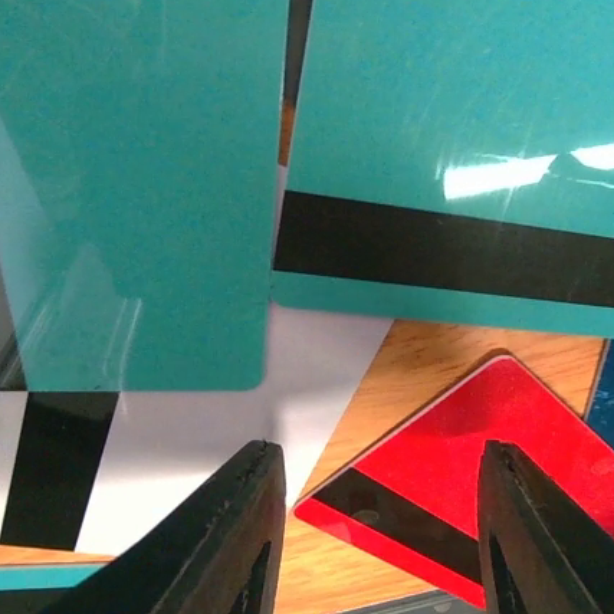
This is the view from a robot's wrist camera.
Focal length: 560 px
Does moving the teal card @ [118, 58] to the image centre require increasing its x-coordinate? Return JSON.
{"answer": "yes"}

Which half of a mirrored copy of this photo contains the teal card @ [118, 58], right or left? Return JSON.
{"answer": "right"}

